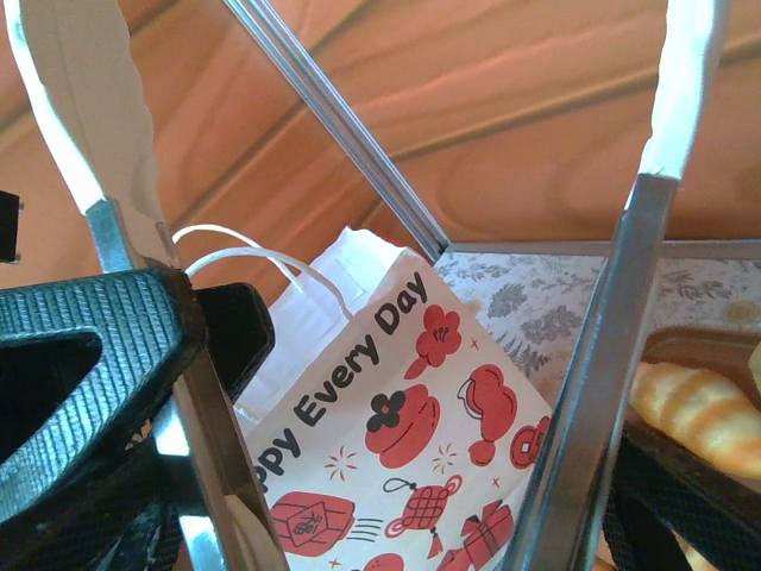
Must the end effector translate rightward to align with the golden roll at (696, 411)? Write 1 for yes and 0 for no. 1
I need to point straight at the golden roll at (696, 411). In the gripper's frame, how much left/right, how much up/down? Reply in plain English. Move 22.7 centimetres to the right and 15.9 centimetres down.
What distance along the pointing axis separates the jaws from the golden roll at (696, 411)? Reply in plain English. 18.9 centimetres ahead.
